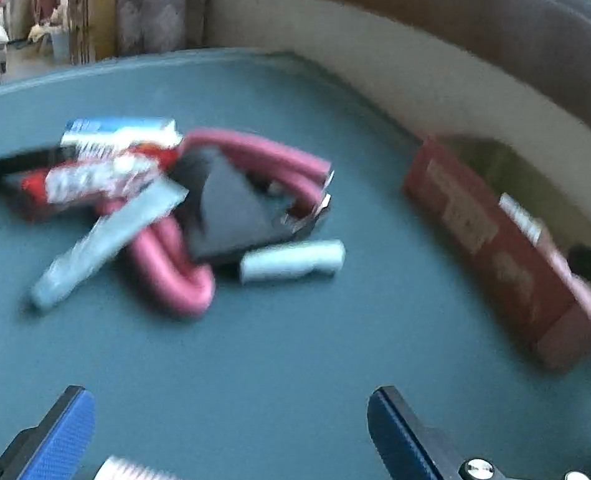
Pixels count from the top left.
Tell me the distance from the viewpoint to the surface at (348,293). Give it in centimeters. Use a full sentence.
In camera coordinates, the surface at (348,293) has a depth of 24.4 cm.
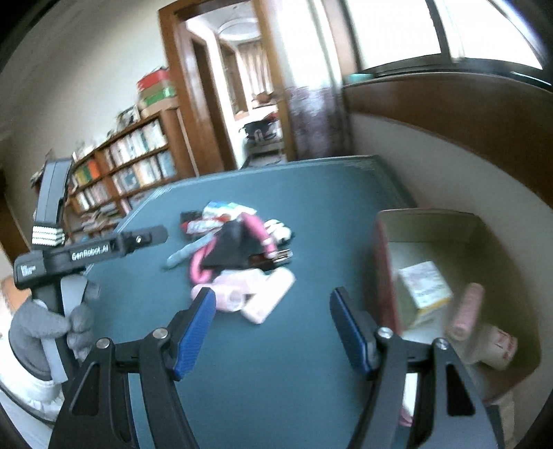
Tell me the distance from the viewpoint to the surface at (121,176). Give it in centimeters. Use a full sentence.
In camera coordinates, the surface at (121,176) has a depth of 141.1 cm.
